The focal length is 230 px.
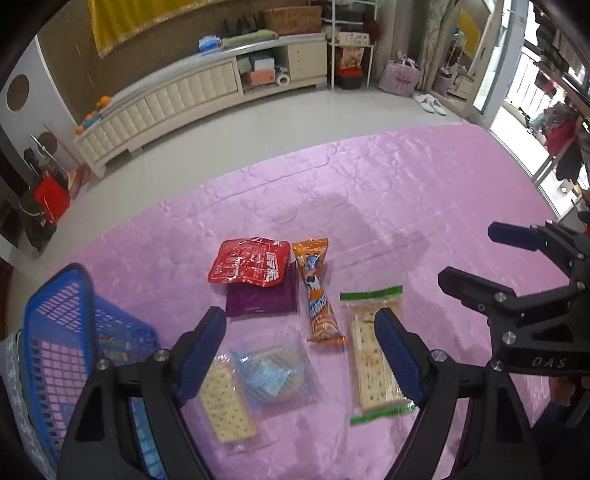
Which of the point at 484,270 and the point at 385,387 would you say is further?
the point at 484,270

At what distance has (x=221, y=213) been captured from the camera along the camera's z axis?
0.262m

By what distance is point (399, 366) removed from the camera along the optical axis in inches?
3.05

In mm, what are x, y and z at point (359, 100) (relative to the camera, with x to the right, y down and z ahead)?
(368, -891, 1126)

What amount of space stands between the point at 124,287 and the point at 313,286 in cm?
23.8

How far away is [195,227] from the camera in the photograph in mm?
256

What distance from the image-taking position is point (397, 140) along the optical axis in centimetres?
31.5

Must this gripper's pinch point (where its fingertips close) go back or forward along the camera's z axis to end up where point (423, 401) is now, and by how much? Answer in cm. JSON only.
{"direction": "back", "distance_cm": 7.7}

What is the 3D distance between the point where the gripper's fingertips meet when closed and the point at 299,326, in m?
0.079

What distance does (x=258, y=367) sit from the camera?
0.165m

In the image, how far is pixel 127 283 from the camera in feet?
0.738

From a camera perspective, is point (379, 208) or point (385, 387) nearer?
point (385, 387)

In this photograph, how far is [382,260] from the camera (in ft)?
0.737

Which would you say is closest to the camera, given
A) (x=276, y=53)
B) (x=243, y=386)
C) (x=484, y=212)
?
(x=243, y=386)

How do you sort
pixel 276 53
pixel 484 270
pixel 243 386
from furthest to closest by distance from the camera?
pixel 276 53
pixel 484 270
pixel 243 386

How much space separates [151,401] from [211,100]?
54.20 inches

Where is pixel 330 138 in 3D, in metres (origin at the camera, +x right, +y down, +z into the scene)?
(0.145, -0.506, 0.958)

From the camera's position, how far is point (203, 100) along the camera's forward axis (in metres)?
0.987

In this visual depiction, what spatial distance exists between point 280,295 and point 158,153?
1247 millimetres

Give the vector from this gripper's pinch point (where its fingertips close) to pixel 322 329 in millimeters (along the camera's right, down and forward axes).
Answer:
(20, 35, 53)

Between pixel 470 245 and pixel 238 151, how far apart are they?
97.4 cm

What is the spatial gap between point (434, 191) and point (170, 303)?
1.177 ft

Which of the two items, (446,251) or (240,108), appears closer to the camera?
(446,251)

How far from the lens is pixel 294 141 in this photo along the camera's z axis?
0.956m

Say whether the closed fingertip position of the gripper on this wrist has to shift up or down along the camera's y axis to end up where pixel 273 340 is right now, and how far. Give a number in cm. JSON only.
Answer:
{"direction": "down", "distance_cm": 5.0}

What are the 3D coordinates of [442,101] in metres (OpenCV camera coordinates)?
(1.038, -1.054, 1.130)

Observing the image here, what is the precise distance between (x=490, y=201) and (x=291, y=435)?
1.315ft
